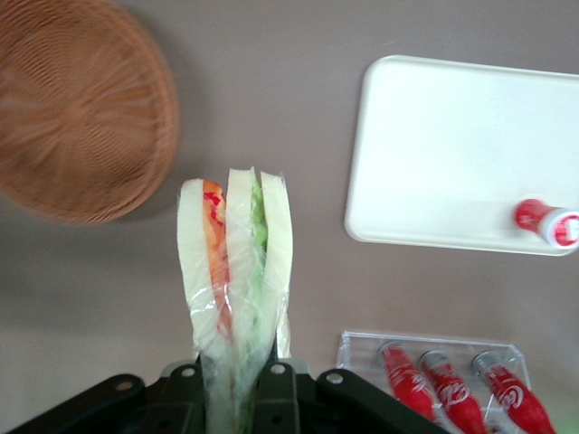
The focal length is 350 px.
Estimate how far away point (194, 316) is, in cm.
12.9
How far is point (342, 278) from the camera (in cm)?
57.6
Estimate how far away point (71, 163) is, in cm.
50.3
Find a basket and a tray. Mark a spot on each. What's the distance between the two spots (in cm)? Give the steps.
Basket: at (77, 108), depth ~ 48.0 cm
Tray: at (452, 136), depth ~ 50.7 cm
Gap in the image plane ~ 53.0 cm
Depth gap = 50.7 - 48.0 = 2.7 cm
Total distance = sqrt(gap in the image plane**2 + depth gap**2) = sqrt(53.0**2 + 2.7**2) = 53.1 cm
